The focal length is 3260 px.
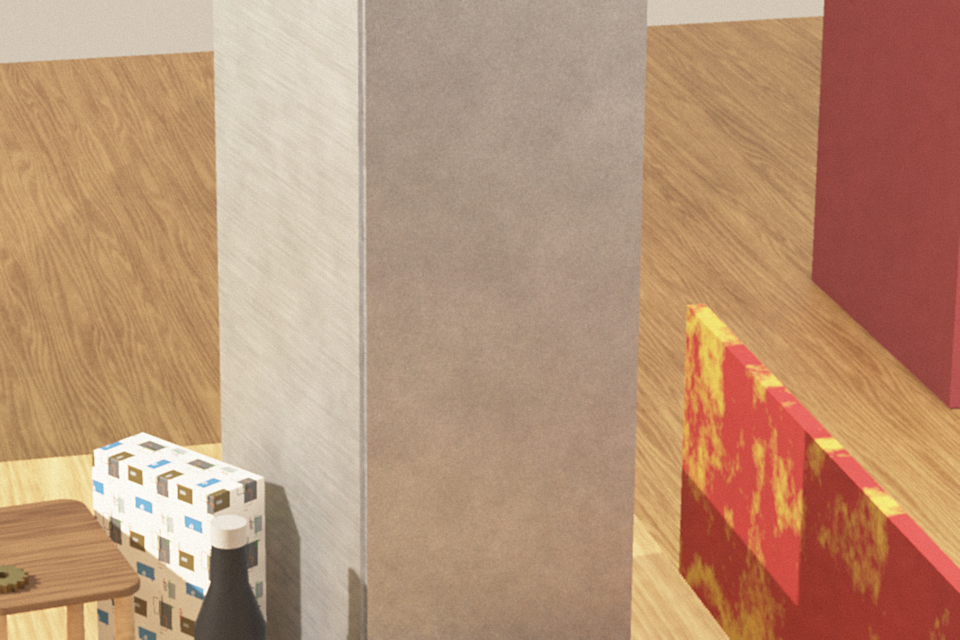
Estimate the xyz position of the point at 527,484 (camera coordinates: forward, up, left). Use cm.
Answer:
(270.3, -13.6, -3.9)

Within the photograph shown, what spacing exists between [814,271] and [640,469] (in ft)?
3.117

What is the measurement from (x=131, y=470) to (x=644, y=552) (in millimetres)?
586

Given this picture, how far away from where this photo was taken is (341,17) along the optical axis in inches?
100.01

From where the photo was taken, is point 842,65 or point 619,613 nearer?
point 619,613

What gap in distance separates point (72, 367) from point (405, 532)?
111.71 inches

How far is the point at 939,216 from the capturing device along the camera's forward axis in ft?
17.252

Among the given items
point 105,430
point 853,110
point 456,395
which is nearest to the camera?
point 456,395

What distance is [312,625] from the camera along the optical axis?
2.787 m

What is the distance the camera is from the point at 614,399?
271.4 centimetres

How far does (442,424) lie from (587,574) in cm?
20.8

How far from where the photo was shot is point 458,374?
8.667 ft

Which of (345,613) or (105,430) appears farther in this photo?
(105,430)

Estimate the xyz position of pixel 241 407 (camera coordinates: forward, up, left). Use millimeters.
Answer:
(2875, -77, 210)

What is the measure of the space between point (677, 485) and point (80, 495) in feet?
5.990

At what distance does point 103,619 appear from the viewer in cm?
290.0

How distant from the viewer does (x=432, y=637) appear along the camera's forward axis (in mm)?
2710

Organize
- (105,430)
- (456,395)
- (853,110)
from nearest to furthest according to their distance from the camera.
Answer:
1. (456,395)
2. (105,430)
3. (853,110)

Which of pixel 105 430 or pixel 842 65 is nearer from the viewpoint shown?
pixel 105 430

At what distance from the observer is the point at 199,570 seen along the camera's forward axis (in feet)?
9.161

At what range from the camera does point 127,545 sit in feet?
9.352

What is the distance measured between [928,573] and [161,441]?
2.260 ft

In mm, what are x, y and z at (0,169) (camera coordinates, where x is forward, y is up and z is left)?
(6485, 299, 954)
